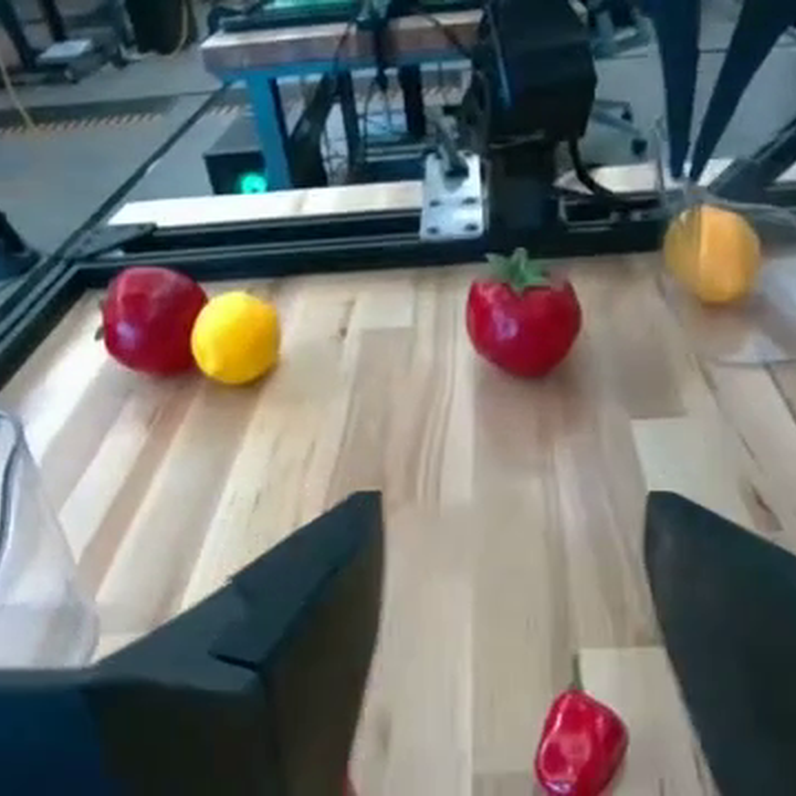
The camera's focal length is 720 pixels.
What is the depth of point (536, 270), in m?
0.420
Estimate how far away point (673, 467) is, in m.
0.365
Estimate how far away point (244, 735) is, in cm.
5.3
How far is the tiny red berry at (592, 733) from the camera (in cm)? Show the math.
True size ≈ 2.9 cm
Edge pixels: (544, 720), (627, 743)
Size in the image = sqrt((627 - 544)^2 + (743 - 720)^2) = 86 px
Distance from the camera = focal length * true size / size in the image = 720 * 2.9 / 86 = 24.3 cm
